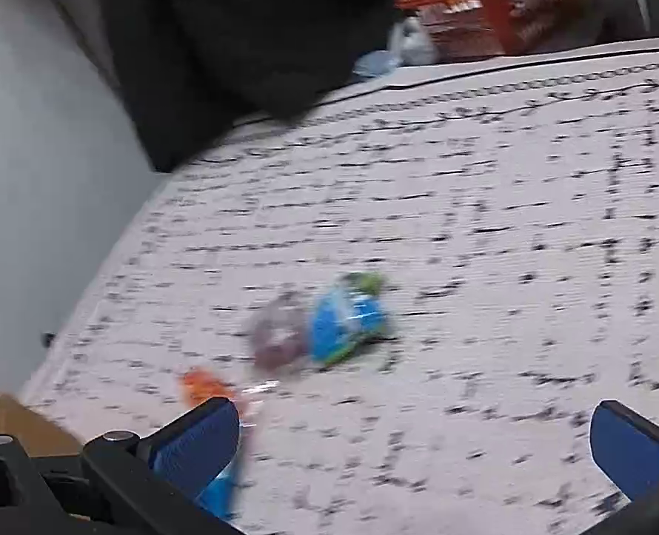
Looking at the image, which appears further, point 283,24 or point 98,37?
point 98,37

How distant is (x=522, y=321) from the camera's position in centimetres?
24.8

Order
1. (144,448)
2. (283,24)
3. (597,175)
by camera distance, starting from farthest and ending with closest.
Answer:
(283,24) → (597,175) → (144,448)

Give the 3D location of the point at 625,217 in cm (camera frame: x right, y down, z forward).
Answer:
(14.9, -2.6, 25.2)

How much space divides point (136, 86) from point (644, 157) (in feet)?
1.660

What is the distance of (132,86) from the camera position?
1.852ft

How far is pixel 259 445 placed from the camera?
0.290 metres

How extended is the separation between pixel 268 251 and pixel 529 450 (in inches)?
10.09

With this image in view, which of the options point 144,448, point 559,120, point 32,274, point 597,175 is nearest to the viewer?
point 144,448

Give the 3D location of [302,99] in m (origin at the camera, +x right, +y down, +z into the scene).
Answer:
(-0.029, -0.163, 0.521)

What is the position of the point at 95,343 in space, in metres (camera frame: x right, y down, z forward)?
(-0.214, 0.068, 0.468)

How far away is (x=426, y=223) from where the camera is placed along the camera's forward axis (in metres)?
0.339

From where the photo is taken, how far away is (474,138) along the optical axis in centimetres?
37.4

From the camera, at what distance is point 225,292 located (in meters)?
0.406

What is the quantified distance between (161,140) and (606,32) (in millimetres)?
496

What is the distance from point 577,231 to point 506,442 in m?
0.121

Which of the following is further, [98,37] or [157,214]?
[98,37]

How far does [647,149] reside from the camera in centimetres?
27.2

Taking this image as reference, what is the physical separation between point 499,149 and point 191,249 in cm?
27.4

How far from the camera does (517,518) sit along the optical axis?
185 mm

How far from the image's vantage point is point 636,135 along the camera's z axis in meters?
0.284

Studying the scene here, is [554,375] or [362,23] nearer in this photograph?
[554,375]

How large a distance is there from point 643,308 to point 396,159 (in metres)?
0.231
